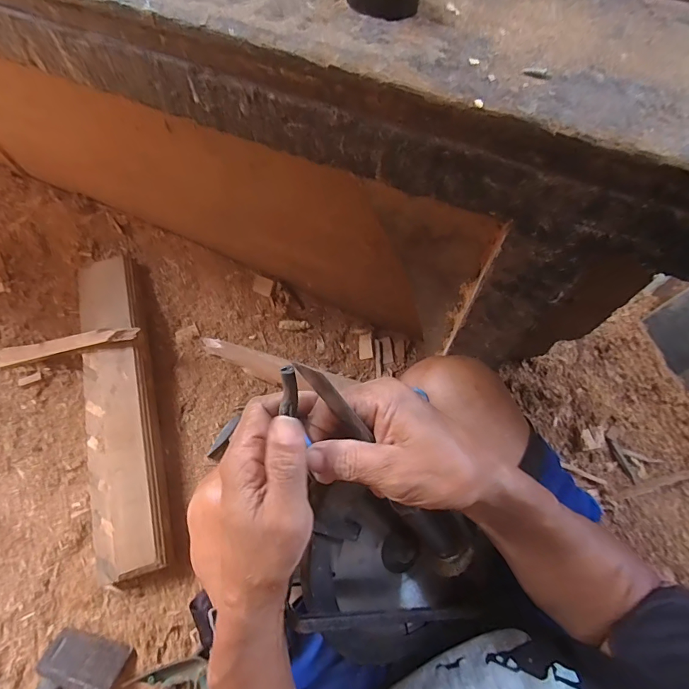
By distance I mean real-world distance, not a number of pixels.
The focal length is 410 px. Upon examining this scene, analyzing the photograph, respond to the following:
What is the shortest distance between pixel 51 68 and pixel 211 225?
431mm

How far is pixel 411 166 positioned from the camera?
30.4cm

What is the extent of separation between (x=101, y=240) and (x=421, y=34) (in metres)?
0.877

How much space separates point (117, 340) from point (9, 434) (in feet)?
0.897

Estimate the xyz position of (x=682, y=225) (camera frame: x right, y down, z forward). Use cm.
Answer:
(21.9, -7.8, 26.7)

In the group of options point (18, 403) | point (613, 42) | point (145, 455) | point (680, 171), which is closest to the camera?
point (680, 171)

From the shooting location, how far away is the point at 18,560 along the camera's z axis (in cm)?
68.4

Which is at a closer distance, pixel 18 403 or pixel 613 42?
pixel 613 42

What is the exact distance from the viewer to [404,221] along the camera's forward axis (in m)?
0.403

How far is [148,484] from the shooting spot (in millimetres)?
691

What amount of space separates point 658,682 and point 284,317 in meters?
0.712

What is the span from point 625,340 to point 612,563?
55.2 cm

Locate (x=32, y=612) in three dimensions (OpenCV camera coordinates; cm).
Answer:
(-51.1, 43.5, 65.6)

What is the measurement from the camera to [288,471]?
0.249 meters

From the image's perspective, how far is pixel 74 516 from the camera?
711mm

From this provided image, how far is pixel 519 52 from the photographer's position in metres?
0.264

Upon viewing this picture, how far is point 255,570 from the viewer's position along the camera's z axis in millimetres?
250

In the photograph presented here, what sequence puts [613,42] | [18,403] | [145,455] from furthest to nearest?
[18,403]
[145,455]
[613,42]

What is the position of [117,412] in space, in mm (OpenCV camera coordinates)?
(-417, 122, 734)

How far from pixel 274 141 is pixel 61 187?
2.829 feet

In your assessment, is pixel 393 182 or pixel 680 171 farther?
pixel 393 182

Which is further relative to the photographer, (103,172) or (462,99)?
(103,172)

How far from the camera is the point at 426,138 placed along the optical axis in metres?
0.280
